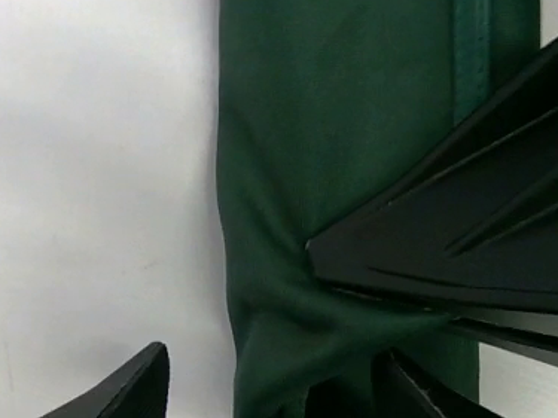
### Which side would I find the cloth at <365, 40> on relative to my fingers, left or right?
Right

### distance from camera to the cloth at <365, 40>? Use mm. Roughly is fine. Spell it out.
One hundred thirty-eight millimetres

